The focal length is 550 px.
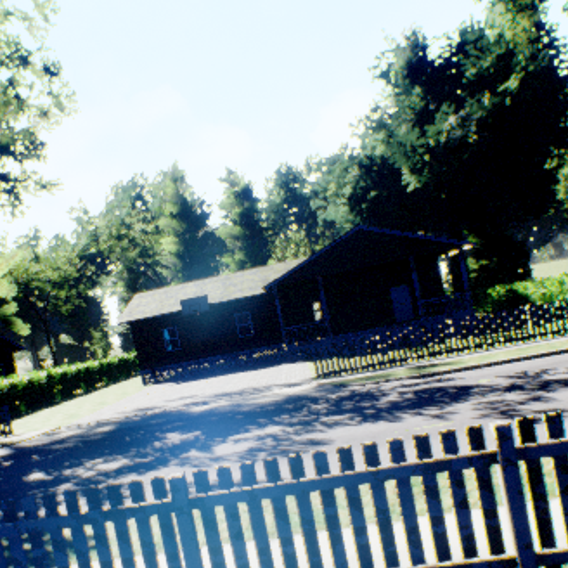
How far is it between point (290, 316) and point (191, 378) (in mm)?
7584

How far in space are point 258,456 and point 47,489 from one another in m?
4.31

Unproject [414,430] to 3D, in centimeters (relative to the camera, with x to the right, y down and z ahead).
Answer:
(227, 268, 1011)

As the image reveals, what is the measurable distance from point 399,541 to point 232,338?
103ft

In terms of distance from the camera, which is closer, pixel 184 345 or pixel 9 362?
pixel 184 345

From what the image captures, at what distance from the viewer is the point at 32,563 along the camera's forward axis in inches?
232

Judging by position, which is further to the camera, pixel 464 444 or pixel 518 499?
pixel 464 444

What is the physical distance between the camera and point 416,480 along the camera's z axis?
6.93 m

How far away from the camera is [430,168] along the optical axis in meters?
42.5

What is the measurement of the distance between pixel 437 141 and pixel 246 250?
116ft

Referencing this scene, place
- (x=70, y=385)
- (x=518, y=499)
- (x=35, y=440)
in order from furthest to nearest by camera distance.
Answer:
(x=70, y=385), (x=35, y=440), (x=518, y=499)

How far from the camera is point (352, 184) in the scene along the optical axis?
48710 mm

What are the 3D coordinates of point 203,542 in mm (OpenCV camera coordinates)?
(-908, 2900, 5817)

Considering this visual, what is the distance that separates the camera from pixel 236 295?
35.9 m

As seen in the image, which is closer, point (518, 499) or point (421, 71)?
point (518, 499)

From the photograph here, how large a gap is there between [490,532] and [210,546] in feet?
7.10

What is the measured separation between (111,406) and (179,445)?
48.5 ft

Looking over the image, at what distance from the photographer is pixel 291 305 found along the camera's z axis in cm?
3651

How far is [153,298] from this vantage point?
39.4 m

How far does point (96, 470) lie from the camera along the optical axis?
11148 mm

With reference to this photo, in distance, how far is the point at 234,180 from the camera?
7674 cm

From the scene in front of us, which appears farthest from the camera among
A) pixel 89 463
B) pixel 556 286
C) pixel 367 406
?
pixel 556 286

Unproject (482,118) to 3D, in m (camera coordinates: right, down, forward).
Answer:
(13.24, -11.05, 42.52)
